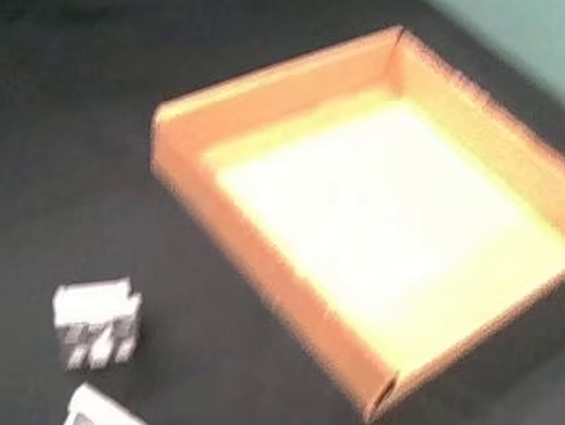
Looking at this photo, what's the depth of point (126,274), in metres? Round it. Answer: Depth: 0.34 m.
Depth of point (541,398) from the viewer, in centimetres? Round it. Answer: The camera is 34 cm from point (541,398).
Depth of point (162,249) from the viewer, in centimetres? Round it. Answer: I'd say 35 cm.
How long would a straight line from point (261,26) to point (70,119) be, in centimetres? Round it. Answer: About 18 cm apart.
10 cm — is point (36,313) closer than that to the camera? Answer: no
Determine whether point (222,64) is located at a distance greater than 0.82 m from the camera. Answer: no
